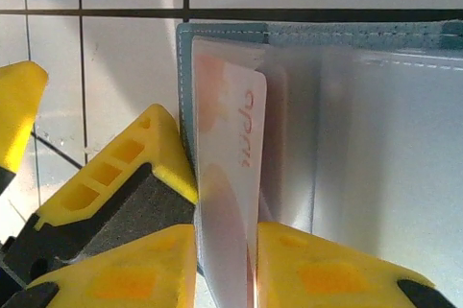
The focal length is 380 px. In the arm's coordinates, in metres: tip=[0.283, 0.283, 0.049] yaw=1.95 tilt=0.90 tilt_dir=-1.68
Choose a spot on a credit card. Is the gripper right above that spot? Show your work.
Credit card: pixel (231, 147)
Spot straight below the gripper: (278, 219)
Offset right in the picture ≈ -0.011 m
Offset up in the picture ≈ 0.021 m
Picture right, in the arm's axes = (cos(yaw), sin(yaw)) = (cos(1.95), sin(1.95)) = (-0.370, 0.929)
Picture up, in the arm's axes = (-sin(yaw), cos(yaw)) = (-0.929, -0.370)
Move = offset right × picture right + offset up × picture up = -0.011 × (-0.370, 0.929) + 0.021 × (-0.929, -0.370) = (-0.015, -0.018) m
Target = tip + move = (0.283, 0.283) + (-0.015, -0.018) = (0.268, 0.265) m
Distance to move = √((-0.015)² + (-0.018)²) = 0.023 m
Lined up (within 0.02 m)? 0.023 ≥ 0.02, so no
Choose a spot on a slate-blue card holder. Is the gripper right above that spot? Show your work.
Slate-blue card holder: pixel (392, 158)
Spot straight below the gripper: (278, 219)
Offset right in the picture ≈ 0.029 m
Offset up in the picture ≈ 0.021 m
Picture right, in the arm's axes = (cos(yaw), sin(yaw)) = (cos(1.95), sin(1.95)) = (-0.370, 0.929)
Picture up, in the arm's axes = (-sin(yaw), cos(yaw)) = (-0.929, -0.370)
Move = offset right × picture right + offset up × picture up = 0.029 × (-0.370, 0.929) + 0.021 × (-0.929, -0.370) = (-0.030, 0.019) m
Target = tip + move = (0.283, 0.283) + (-0.030, 0.019) = (0.253, 0.302) m
Distance to move = √((-0.030)² + 0.019²) = 0.036 m
Lined up (within 0.02 m)? 0.036 ≥ 0.02, so no
